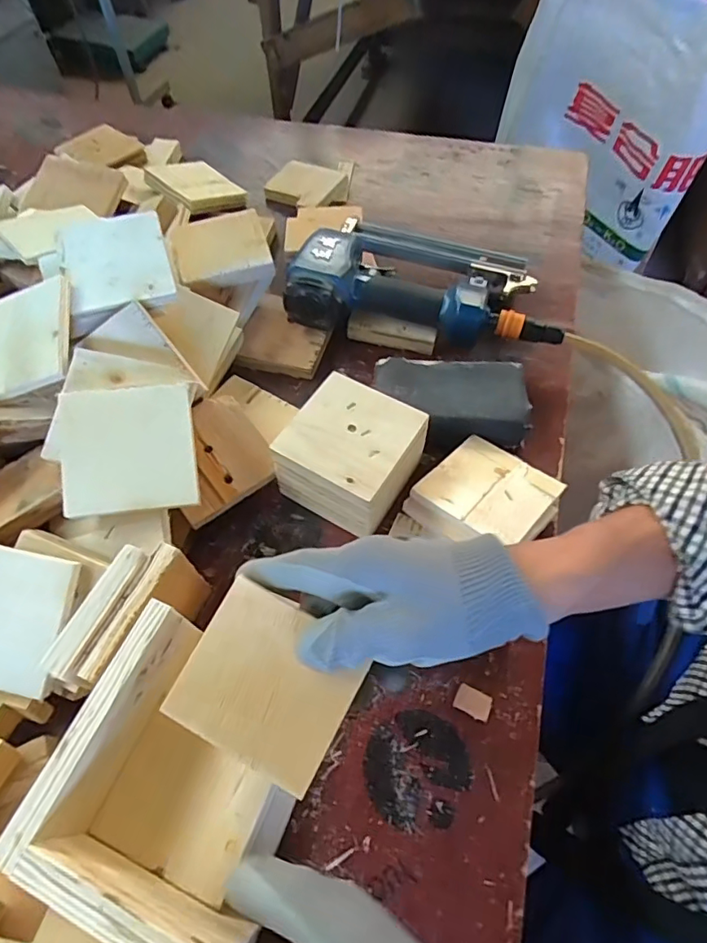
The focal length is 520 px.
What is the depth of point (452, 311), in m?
0.501
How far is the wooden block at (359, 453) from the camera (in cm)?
43.2
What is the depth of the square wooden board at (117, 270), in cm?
44.9
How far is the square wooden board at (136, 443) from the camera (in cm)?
37.7
